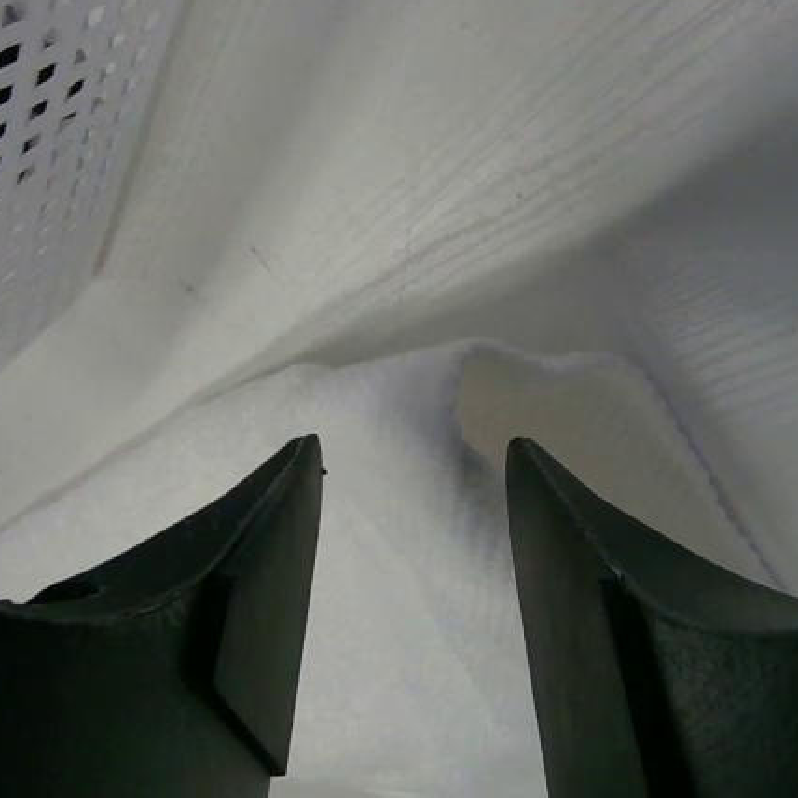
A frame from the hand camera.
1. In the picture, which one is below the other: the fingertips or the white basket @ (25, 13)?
the fingertips
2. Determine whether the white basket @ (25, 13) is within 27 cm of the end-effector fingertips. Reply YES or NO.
YES
